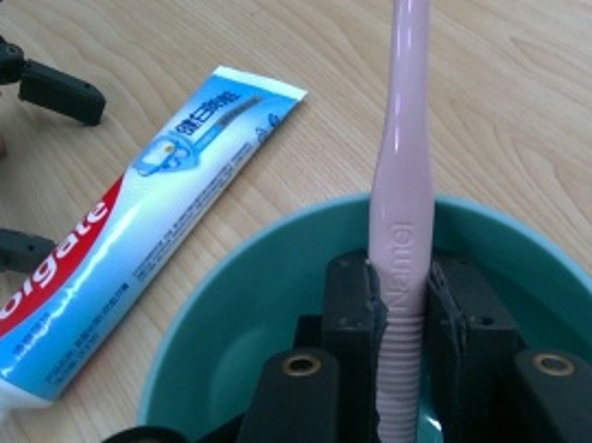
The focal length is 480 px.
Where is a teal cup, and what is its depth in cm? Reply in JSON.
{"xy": [232, 328], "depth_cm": 11.1}
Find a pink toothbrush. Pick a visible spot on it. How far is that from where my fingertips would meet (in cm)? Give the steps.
Where the fingertips would meet: pixel (392, 289), depth ≈ 11.2 cm
Pink toothbrush: pixel (403, 184), depth ≈ 9.3 cm
Ahead = object depth - fingertip depth = 9.3 - 11.2 = -1.9 cm
Right of the fingertips ≈ 0.0 cm
Down from the fingertips ≈ -2.2 cm
Straight-line distance = √(ahead² + right² + down²) = √((-1.9)² + 0.0² + (-2.2)²) = 2.9 cm
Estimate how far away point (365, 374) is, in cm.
7.7
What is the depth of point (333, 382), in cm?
6.7
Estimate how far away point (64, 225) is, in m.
0.243
